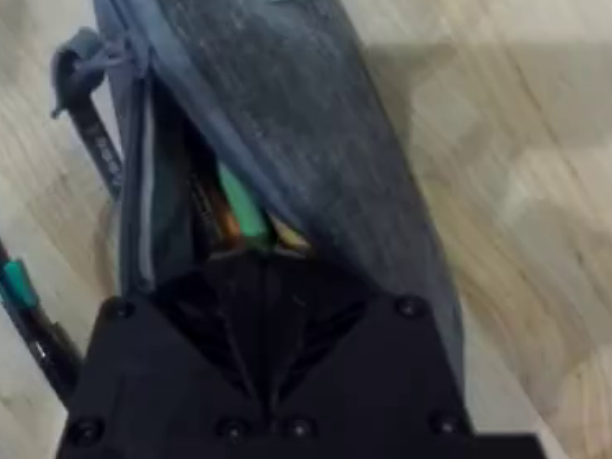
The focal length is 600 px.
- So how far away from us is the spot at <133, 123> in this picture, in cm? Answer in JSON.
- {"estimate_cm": 17.5}
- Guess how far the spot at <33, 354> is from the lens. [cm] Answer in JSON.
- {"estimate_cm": 26.9}
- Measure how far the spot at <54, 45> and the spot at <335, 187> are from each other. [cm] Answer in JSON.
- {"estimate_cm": 14.1}
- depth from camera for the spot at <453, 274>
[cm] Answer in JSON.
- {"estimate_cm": 25.5}
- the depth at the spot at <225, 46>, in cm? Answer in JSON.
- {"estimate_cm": 17.9}
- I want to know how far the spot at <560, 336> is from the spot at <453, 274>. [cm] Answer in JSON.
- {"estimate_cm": 5.1}
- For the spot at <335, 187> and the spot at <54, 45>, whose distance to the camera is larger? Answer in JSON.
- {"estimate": "spot at <54, 45>"}
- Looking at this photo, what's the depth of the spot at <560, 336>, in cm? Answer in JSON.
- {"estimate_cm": 25.8}
